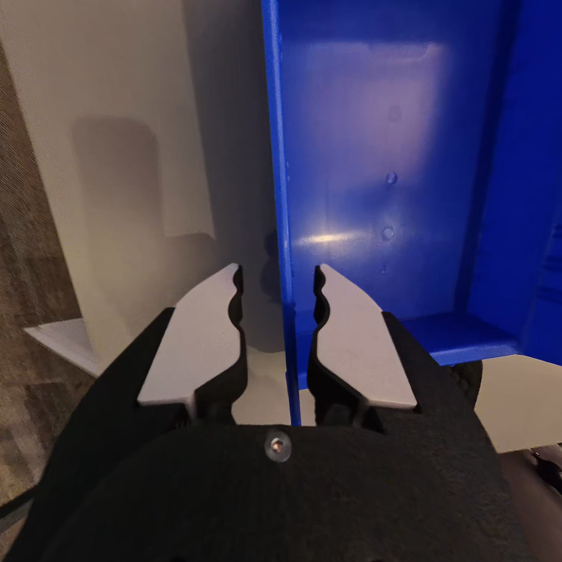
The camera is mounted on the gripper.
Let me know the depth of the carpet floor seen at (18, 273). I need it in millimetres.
~822 mm
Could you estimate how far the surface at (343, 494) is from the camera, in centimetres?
~4.3 cm
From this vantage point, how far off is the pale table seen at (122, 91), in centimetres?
~15.2 cm
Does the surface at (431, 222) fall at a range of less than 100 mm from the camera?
No
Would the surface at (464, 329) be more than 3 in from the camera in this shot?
Yes
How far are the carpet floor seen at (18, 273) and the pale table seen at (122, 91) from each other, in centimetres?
~105.9 cm
